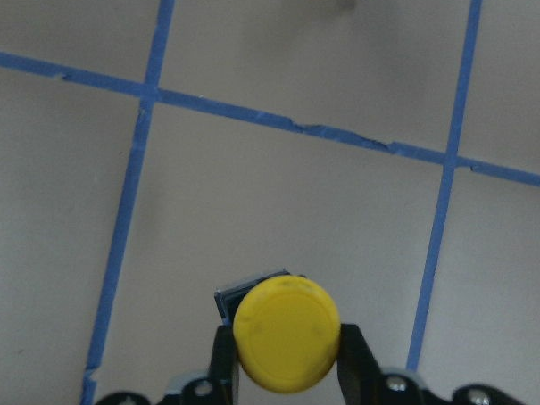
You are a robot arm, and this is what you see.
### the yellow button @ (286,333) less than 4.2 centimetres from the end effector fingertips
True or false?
true

